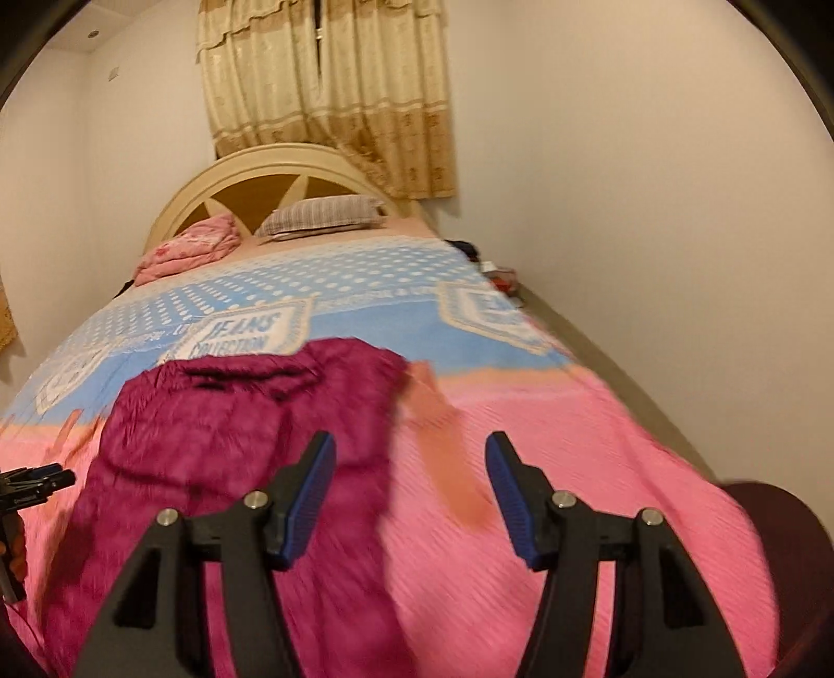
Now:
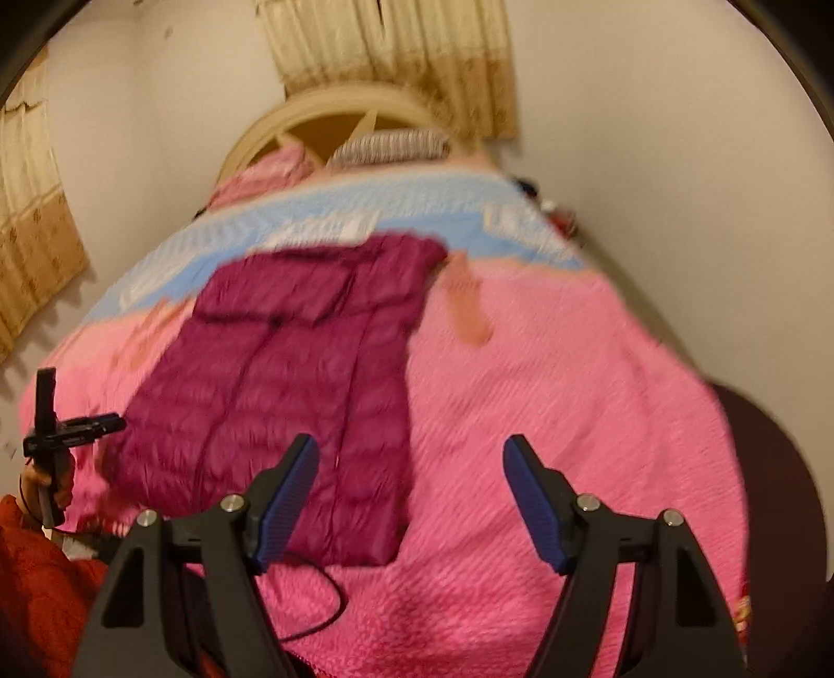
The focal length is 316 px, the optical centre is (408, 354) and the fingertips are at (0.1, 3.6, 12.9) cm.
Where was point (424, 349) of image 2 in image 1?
[406, 548]
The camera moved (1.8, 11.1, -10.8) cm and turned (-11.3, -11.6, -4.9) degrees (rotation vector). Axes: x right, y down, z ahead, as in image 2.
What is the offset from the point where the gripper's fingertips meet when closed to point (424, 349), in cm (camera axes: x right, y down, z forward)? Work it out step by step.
In image 1: (406, 548)
Lens distortion: too large to triangulate
Depth by eye: about 36.1 cm
Right of the camera = (x - centre x) * depth / focal length = (424 - 408) * 36.1 / 316 = 1.8 cm
Down from the camera = (y - centre y) * depth / focal length = (349 - 354) * 36.1 / 316 = -0.6 cm
From the fingertips = (right, down, depth) - fingertips = (1.8, -0.6, 36.1) - (0.1, 3.6, 12.9) = (1.7, -4.2, 23.2) cm
Would closing now pinch that exact spot? no
